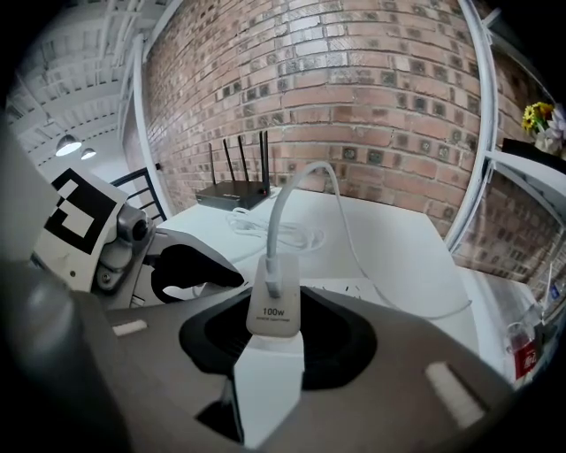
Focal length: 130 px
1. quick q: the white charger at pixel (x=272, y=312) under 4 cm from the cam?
Nope
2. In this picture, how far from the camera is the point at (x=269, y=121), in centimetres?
43.4 cm
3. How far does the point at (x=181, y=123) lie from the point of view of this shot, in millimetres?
662 mm
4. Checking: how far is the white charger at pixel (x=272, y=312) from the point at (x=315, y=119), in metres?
0.499 m
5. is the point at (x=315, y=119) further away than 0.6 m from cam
Nope
